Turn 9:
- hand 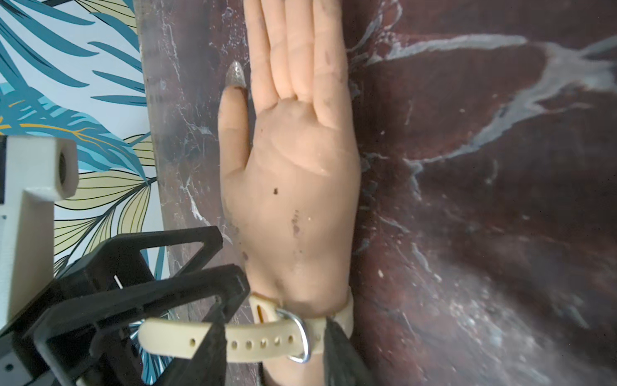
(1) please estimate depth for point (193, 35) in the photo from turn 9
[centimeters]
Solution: ~26.4 centimeters
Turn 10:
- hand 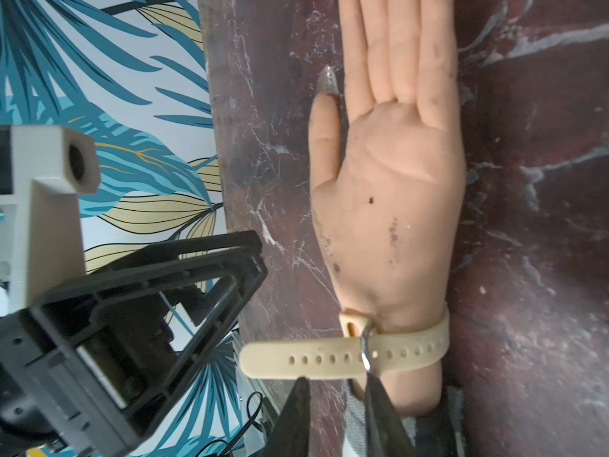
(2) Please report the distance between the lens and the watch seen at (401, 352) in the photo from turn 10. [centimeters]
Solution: ~11.3 centimeters
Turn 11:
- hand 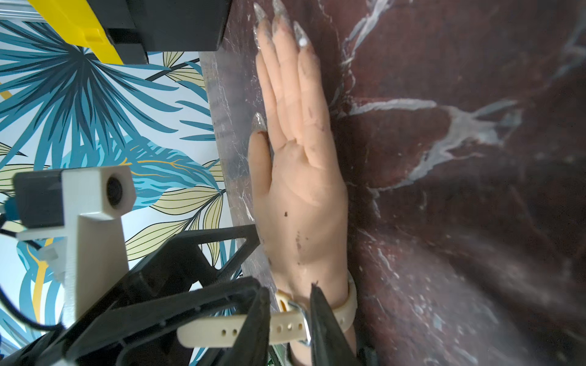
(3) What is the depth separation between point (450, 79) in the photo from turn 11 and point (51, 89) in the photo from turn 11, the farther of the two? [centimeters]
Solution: ~40.3 centimeters
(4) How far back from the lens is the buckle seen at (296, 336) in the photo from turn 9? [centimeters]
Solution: ~12.0 centimeters
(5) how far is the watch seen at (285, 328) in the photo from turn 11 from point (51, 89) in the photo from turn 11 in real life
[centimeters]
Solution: ~70.7 centimeters
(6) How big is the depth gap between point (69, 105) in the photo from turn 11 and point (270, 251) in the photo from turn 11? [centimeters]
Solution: ~34.7 centimeters
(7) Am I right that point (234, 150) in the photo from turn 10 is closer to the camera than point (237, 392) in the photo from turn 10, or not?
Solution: yes
